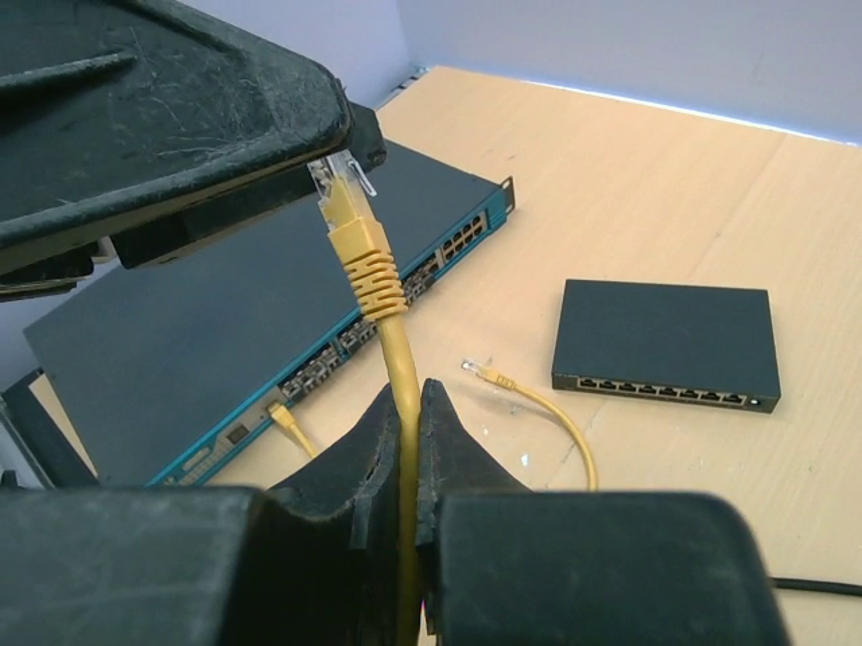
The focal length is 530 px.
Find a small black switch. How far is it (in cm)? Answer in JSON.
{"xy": [667, 338], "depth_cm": 40.8}
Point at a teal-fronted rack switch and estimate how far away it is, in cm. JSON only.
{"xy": [230, 325], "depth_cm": 49.1}
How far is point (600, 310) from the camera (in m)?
0.438
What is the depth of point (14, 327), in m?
0.592
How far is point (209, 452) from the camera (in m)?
0.428
